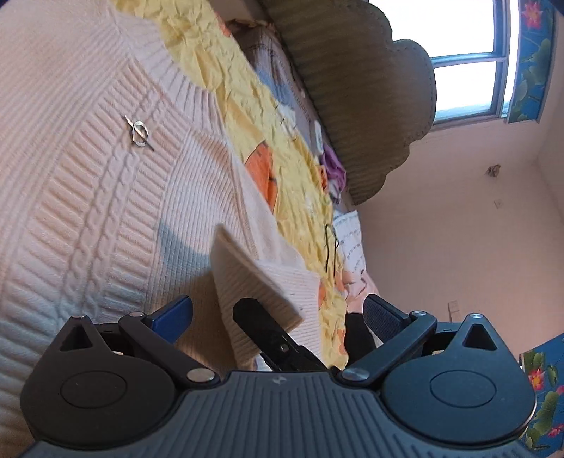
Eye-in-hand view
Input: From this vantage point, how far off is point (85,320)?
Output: 7.6 centimetres
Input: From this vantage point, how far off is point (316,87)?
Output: 123.8 centimetres
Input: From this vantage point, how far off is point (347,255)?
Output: 96.3 centimetres
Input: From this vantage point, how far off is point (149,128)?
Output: 16.8 centimetres
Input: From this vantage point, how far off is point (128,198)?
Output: 14.5 centimetres
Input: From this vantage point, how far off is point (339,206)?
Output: 118.5 centimetres
